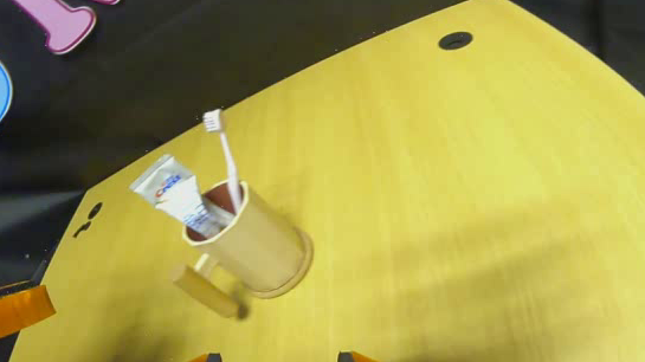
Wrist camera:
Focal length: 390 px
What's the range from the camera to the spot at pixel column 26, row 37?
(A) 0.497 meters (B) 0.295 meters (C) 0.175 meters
A

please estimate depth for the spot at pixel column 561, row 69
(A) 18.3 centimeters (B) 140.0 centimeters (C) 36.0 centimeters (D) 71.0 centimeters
C

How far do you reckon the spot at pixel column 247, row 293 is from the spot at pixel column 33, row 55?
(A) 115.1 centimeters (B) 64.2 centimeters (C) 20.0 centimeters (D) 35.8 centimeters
B

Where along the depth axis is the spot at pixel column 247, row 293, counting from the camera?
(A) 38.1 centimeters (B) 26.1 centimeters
A

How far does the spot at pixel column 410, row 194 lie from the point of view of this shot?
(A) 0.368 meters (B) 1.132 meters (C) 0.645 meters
A

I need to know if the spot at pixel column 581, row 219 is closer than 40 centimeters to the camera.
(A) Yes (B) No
A

